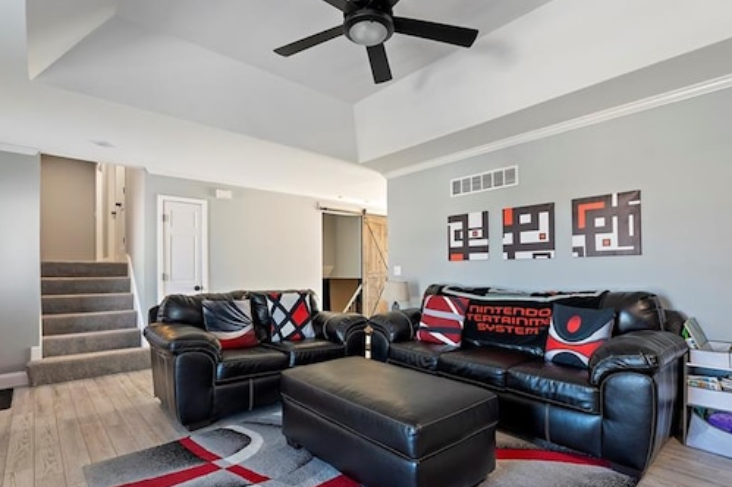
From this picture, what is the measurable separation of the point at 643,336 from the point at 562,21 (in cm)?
211

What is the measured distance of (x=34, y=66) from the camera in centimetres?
281

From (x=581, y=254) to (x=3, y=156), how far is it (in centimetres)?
575

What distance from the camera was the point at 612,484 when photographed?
188 centimetres

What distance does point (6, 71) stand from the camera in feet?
9.26

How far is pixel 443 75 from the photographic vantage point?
3.41 meters

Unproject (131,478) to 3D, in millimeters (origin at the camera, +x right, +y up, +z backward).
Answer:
(-1257, -1275, -2102)

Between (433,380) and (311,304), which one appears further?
(311,304)

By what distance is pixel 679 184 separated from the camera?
2721mm

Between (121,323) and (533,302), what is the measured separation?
199 inches

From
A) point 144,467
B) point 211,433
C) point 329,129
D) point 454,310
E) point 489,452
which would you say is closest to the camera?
point 489,452

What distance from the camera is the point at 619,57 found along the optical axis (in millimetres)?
2494

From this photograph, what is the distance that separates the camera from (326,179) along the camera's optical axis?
585cm

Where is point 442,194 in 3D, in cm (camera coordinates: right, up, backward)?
(89, 55, -444)

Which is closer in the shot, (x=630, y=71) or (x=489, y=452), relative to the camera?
(x=489, y=452)

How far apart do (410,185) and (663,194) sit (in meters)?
2.68

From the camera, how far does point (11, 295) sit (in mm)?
4286

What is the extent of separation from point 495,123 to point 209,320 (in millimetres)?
2991

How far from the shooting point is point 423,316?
3523 millimetres

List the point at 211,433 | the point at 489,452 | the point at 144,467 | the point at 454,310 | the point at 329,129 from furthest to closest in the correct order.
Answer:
the point at 329,129 > the point at 454,310 > the point at 211,433 > the point at 144,467 > the point at 489,452

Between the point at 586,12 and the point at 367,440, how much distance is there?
9.46 ft

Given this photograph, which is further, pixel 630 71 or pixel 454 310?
pixel 454 310

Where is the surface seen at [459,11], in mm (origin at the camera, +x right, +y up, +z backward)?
(650, 1571, -2707)
